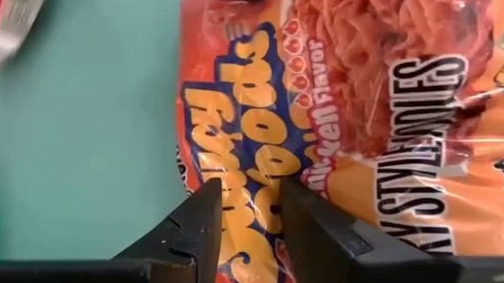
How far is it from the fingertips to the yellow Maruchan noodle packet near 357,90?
0.049 metres
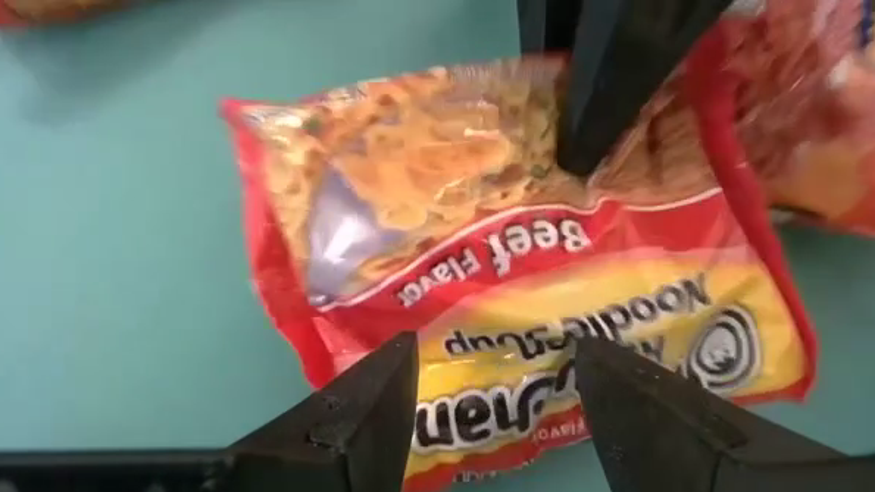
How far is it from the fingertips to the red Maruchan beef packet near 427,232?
0.032 metres
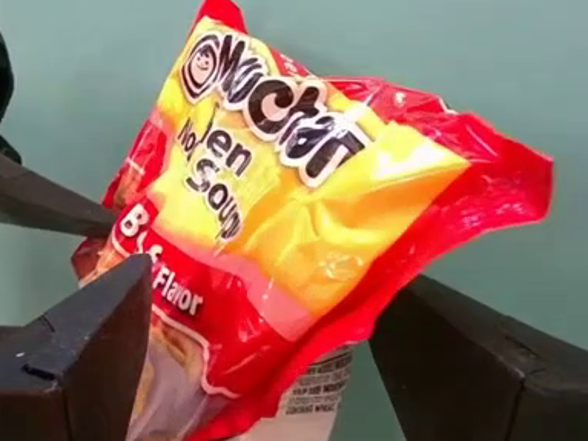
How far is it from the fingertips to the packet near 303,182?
0.026 metres
